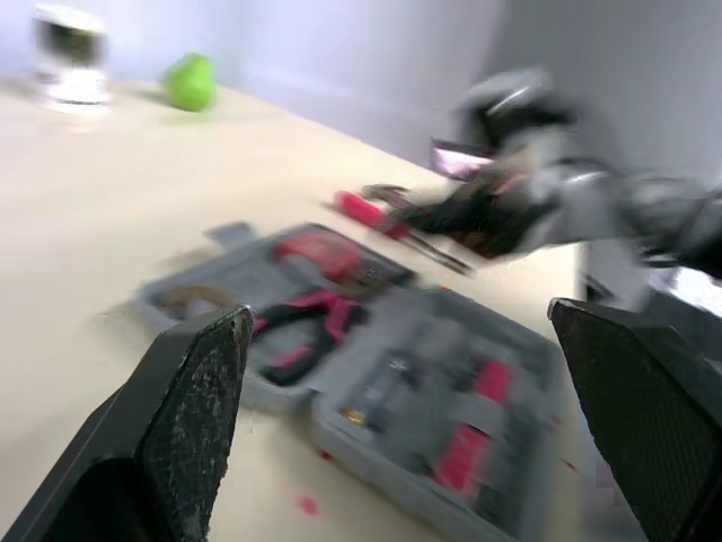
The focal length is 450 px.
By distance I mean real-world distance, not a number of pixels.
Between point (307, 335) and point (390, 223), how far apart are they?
90 millimetres

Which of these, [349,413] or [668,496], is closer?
[668,496]

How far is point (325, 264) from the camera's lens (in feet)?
1.123

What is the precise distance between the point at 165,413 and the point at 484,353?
0.270 metres

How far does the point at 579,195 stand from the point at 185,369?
28.2 centimetres

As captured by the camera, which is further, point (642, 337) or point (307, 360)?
point (307, 360)

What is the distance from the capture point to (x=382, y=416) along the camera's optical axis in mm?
230

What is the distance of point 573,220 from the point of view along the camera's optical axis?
0.294 m

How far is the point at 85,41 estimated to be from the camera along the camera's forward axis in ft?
1.822

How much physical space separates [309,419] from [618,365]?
0.185 metres

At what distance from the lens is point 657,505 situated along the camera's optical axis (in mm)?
68

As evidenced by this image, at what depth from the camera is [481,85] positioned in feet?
0.933

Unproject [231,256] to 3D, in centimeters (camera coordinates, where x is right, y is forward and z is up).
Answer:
(-9.3, 31.6, 1.0)

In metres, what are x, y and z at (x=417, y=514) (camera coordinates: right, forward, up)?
(0.025, 0.204, -0.112)

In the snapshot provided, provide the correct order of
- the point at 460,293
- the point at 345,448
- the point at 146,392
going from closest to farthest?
the point at 146,392 → the point at 345,448 → the point at 460,293

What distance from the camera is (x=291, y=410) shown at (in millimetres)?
235

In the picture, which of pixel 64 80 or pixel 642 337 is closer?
pixel 642 337

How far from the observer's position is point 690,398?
61 mm

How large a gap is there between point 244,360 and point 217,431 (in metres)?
0.021

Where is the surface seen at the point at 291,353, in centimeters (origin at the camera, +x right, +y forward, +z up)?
(-4.0, 24.9, -4.6)

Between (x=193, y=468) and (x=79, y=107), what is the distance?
2.196ft

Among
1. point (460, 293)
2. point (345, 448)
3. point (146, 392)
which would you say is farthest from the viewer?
point (460, 293)

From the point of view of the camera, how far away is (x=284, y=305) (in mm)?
278
